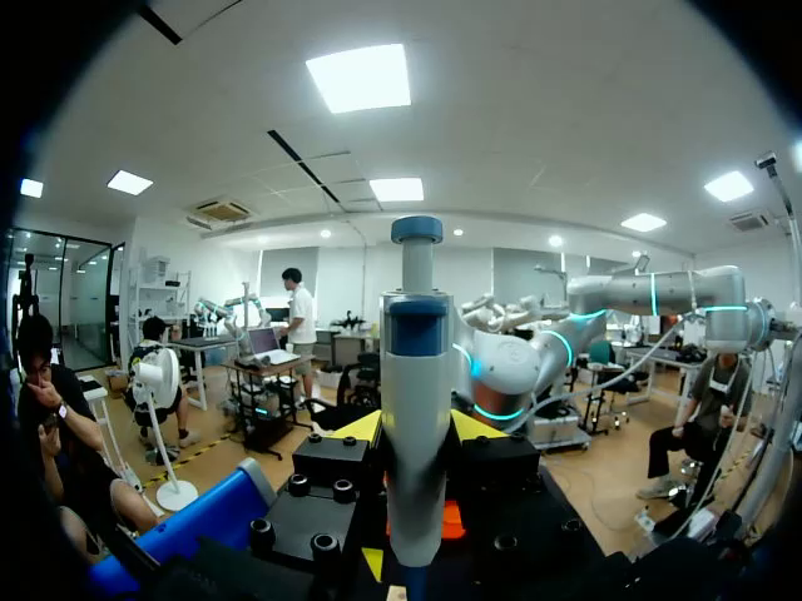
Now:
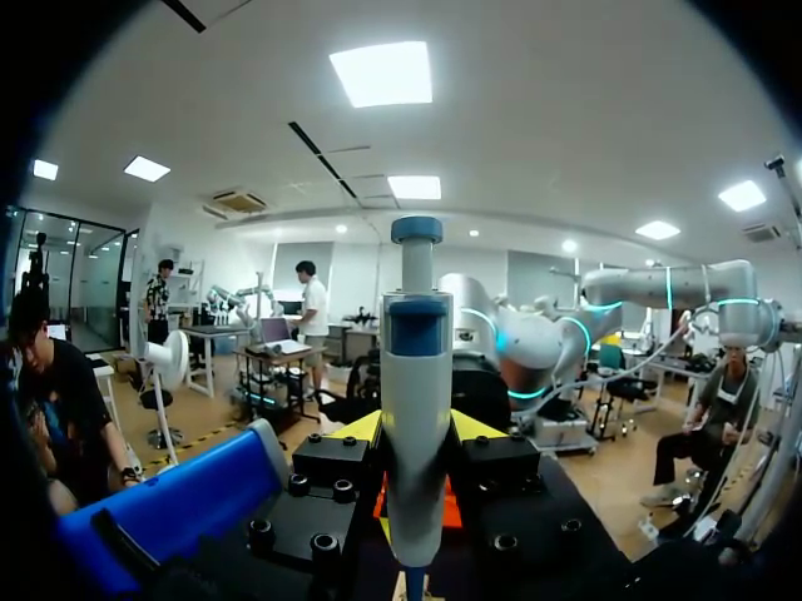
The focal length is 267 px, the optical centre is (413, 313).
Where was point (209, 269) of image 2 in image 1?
[196, 280]
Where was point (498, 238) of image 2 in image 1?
[483, 236]
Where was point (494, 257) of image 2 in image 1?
[479, 255]
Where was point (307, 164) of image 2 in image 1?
[288, 171]
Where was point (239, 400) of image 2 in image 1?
[232, 411]
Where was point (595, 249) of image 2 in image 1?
[582, 243]
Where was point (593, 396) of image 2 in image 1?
[584, 389]
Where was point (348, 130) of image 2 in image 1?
[328, 136]
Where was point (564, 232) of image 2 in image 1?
[550, 227]
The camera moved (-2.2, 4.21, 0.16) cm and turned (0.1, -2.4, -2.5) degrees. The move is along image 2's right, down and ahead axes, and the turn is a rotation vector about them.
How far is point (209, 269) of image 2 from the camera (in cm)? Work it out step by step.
In image 1: (196, 280)
Lens distortion: too large to triangulate
Estimated depth: about 393.8 cm
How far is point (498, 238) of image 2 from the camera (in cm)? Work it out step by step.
In image 1: (483, 236)
Lens distortion: small
Without the rotation = (483, 236) rotated by (-0.1, 2.4, 2.5) degrees = (498, 239)
Shift in y = 239 - 238 = 1 px, too small to triangulate
Estimated depth: about 445.8 cm
